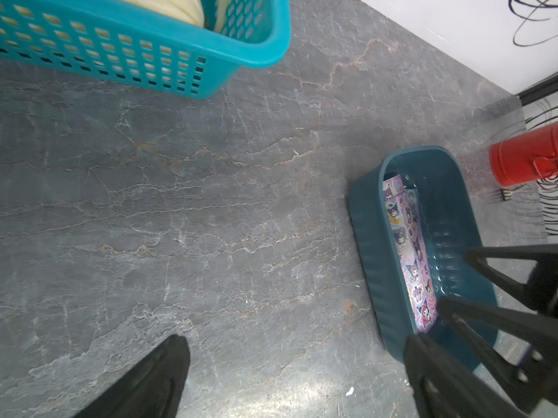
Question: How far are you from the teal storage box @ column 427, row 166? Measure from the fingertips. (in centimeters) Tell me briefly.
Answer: Something like 31.4 cm.

